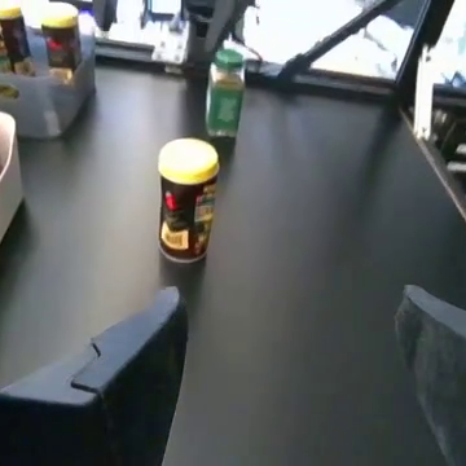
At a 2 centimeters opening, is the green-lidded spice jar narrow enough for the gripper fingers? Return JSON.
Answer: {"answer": false}
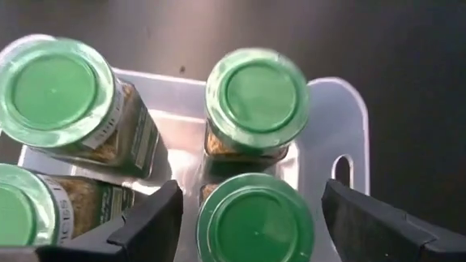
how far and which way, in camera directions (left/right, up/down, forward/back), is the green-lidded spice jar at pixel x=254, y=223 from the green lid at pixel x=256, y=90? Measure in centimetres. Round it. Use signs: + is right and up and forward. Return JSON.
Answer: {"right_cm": 0, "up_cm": -5, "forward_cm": -1}
